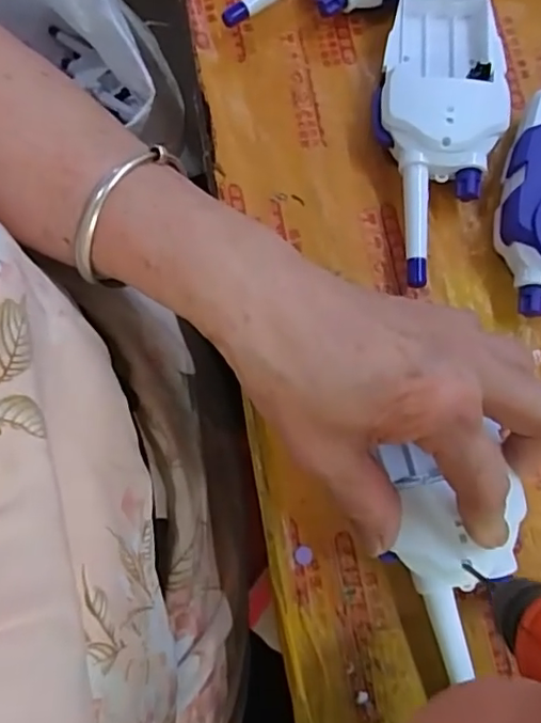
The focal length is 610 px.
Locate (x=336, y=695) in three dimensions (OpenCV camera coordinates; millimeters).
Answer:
(29, 141, 276)

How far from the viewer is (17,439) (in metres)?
0.183

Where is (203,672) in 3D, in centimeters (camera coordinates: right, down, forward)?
(-3.1, 14.1, 29.7)

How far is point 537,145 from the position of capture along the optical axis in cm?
28.7

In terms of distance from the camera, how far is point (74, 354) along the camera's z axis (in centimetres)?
23.4

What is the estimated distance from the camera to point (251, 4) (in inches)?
12.72

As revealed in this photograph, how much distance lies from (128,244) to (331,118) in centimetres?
16.7

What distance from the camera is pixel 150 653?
0.242 m

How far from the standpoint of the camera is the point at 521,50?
331 mm

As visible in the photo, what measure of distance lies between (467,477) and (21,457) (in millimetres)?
146

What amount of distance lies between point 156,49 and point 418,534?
0.372 m

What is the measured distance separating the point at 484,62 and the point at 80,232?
0.720 feet

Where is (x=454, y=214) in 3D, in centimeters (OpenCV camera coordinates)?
(9.8, -8.0, 31.4)

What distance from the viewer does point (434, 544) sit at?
25.7cm

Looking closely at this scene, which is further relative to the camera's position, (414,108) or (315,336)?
(414,108)

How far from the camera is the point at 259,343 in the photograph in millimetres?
212

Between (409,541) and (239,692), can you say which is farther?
(239,692)

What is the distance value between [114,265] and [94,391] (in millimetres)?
50

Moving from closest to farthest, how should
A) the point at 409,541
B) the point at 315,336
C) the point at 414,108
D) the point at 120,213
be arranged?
the point at 315,336 < the point at 120,213 < the point at 409,541 < the point at 414,108

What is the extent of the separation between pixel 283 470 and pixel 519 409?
11.6cm

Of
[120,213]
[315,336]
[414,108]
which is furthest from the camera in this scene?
[414,108]

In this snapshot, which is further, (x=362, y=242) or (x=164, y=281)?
(x=362, y=242)

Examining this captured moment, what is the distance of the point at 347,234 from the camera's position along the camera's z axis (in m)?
0.318
